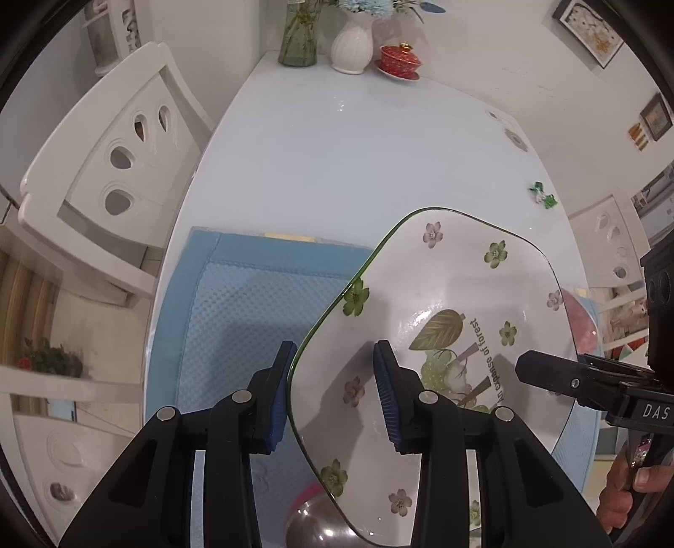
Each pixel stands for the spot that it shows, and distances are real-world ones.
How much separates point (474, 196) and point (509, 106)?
523mm

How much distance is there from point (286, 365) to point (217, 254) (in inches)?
7.00

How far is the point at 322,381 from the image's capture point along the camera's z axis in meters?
0.105

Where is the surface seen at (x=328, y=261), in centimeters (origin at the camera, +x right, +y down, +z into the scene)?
(-0.6, -2.1, 24.9)

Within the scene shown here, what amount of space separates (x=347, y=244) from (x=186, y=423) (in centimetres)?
22.5

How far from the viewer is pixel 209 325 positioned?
21.1 cm

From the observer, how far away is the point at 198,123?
349 mm

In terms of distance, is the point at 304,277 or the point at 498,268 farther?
the point at 304,277

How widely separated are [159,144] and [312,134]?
22.7 centimetres

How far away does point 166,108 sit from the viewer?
267 millimetres

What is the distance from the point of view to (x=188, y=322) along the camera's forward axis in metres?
0.207

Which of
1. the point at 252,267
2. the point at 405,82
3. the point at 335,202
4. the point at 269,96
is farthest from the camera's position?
the point at 405,82

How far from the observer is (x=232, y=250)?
23.6 centimetres

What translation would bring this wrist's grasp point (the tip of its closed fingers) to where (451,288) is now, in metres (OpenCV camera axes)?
(0.069, -0.032, 0.012)

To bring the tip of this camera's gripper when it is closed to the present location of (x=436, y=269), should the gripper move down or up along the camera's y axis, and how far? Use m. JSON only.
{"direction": "up", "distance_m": 0.042}

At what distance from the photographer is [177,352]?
19.7 cm

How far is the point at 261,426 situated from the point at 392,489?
9.0cm

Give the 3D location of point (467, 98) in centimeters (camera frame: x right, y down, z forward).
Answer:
(34.9, -48.4, 48.7)

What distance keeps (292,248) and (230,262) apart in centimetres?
6.2

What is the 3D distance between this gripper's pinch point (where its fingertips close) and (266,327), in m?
0.108

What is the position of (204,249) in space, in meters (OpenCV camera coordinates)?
(-0.129, -0.033, 0.232)

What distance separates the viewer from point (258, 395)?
0.249 ft

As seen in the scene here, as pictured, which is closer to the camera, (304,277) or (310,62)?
(304,277)

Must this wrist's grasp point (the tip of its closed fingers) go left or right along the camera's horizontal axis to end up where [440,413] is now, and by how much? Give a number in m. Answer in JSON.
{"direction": "right", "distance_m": 0.030}

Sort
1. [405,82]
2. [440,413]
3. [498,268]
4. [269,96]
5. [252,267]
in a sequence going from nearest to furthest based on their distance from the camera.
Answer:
[440,413] < [498,268] < [252,267] < [269,96] < [405,82]

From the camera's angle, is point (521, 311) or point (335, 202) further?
point (335, 202)

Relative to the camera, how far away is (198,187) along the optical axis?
0.267m
